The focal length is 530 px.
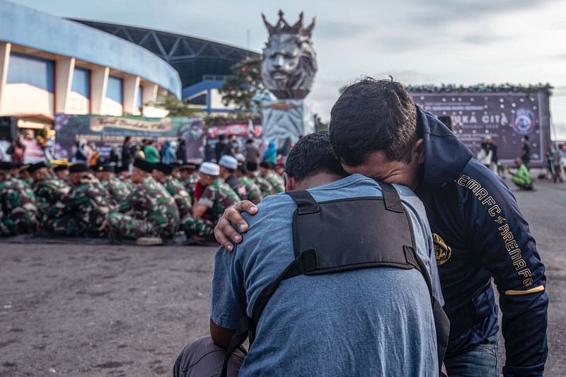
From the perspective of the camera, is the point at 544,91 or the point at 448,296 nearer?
the point at 448,296

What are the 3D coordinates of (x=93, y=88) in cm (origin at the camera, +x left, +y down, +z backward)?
(1148, -603, -3203)

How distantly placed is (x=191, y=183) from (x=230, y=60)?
61861mm

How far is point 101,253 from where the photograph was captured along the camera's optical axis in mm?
6910

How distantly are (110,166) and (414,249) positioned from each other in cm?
886

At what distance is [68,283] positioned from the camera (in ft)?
17.4

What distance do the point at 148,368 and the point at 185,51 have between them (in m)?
66.9

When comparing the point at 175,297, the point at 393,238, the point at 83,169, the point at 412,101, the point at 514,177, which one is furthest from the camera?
the point at 514,177

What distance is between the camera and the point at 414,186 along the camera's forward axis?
169 centimetres

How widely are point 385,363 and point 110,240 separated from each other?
7.00 metres

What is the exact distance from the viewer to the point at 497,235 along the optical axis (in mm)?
1578

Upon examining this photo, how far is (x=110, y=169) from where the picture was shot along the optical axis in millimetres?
9453

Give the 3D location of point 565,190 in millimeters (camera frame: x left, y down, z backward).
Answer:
(-7999, 60, -15000)

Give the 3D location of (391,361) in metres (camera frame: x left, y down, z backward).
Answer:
(-0.26, 0.41, -1.27)

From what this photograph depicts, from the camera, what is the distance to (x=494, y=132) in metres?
20.8

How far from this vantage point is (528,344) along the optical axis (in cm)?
159

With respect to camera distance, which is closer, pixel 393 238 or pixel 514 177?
pixel 393 238

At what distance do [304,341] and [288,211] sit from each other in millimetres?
318

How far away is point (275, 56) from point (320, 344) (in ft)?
63.5

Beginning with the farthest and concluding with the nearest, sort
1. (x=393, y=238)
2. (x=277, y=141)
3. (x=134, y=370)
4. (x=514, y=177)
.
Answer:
(x=277, y=141)
(x=514, y=177)
(x=134, y=370)
(x=393, y=238)

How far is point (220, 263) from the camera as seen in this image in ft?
4.89

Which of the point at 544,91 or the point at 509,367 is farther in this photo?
the point at 544,91

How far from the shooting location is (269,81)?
20.4 meters
